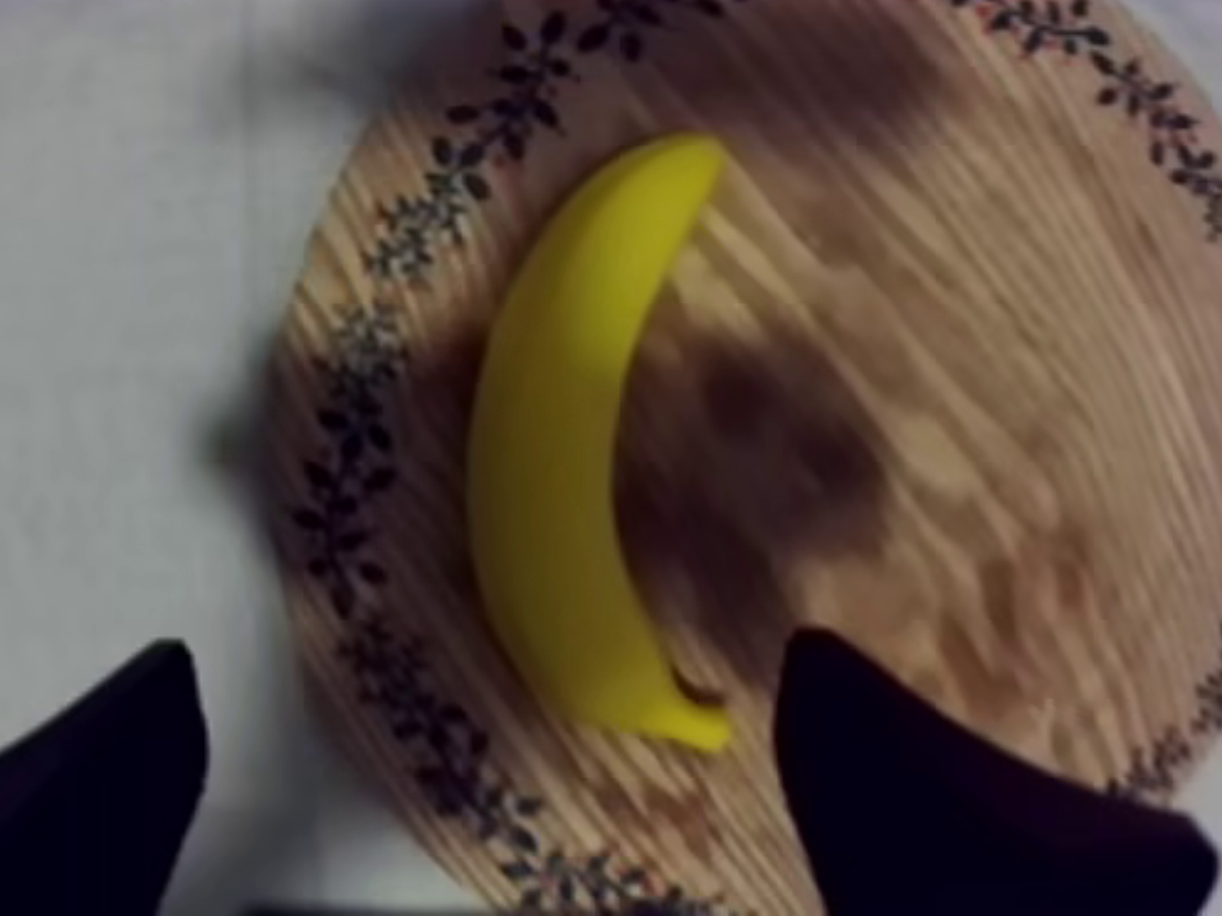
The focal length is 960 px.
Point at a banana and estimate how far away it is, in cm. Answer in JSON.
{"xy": [569, 460], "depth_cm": 20.2}
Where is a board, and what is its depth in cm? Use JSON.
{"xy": [983, 408], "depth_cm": 23.1}
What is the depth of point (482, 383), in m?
0.206
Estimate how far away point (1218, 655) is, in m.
0.235
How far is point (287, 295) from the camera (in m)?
0.224
